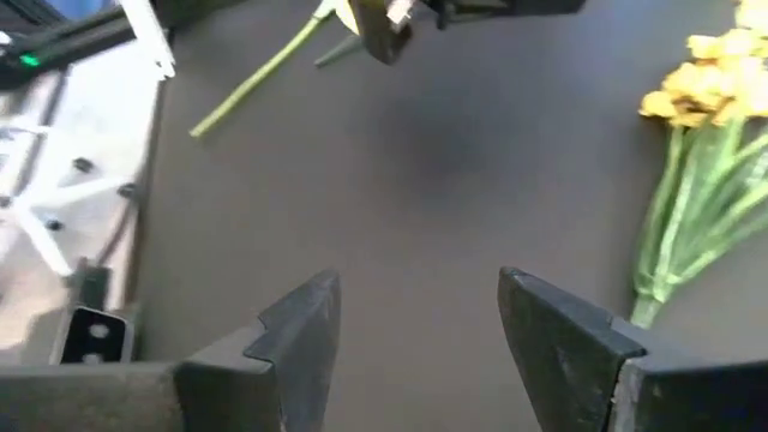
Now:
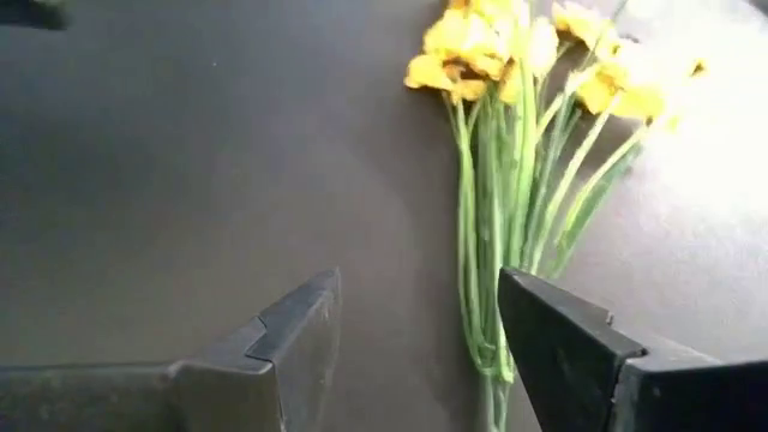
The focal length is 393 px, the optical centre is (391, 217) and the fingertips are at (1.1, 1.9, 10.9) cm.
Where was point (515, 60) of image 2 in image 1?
[736, 98]
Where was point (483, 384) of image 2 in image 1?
[637, 298]
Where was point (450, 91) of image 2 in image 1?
[672, 118]
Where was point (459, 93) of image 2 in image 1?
[680, 119]
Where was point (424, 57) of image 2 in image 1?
[657, 93]
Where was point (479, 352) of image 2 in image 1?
[640, 278]
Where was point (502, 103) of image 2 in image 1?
[713, 128]
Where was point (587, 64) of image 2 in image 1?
out of view
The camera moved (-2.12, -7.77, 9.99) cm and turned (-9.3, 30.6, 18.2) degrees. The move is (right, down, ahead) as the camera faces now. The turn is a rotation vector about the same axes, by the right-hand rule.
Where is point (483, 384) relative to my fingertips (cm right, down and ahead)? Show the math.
Same point in image 1: (637, 298)
Lens distortion: small
With the camera's turn undone = (637, 298) rotated by (9.3, -30.6, -18.2) degrees = (404, 188)
Parallax in y = 188 − 384 = -196 px
Pixels from centre = 188 − 217 = -29 px
Depth = (focal length × move down − pixels from centre × move ahead) / parallax = (393 × (-7.77) − (-29) × 9.99) / (-196) = (-3053.61 − (-289.71)) / (-196) = -2763.9 / (-196) = 14.1 cm
Right of the camera = (x − centre x) × depth / focal length = (483 − 391) × 14.1 / 393 = 3.3 cm
Down from the camera = (y − centre y) × depth / focal length = (384 − 217) × 14.1 / 393 = 6.0 cm
From the fingertips = (right, down, depth) − fingertips = (3.3, 6.0, 14.1) − (1.1, 1.9, 10.9) = (2.2, 4.1, 3.2) cm
Would closing now pinch that exact spot? no
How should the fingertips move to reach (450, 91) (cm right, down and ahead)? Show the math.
Same point in image 1: (672, 118)
Lens distortion: small
With the camera's turn undone = (672, 118) rotated by (9.3, -30.6, -18.2) degrees = (389, 26)
Parallax in y = 26 − 91 = -65 px
Pixels from centre = 26 − 217 = -191 px
Depth = (focal length × move down − pixels from centre × move ahead) / parallax = (393 × (-7.77) − (-191) × 9.99) / (-65) = (-3053.61 − (-1908.09)) / (-65) = -1145.52 / (-65) = 17.6 cm
Right of the camera = (x − centre x) × depth / focal length = (450 − 391) × 17.6 / 393 = 2.6 cm
Down from the camera = (y − centre y) × depth / focal length = (91 − 217) × 17.6 / 393 = -5.6 cm
From the fingertips = (right, down, depth) − fingertips = (2.6, -5.6, 17.6) − (1.1, 1.9, 10.9) = (1.5, -7.5, 6.7) cm
Would closing now pinch that exact spot? no
